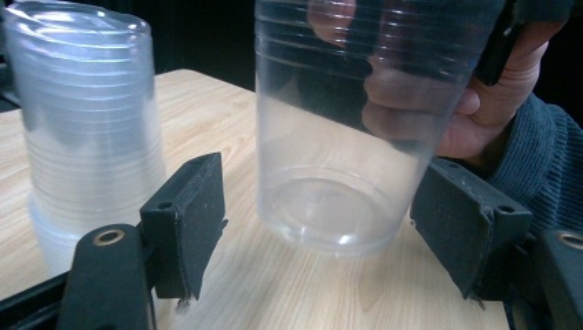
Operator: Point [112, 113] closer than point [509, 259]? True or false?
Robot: False
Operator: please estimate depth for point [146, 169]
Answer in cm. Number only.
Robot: 15.0
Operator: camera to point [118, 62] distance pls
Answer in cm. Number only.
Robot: 11.9
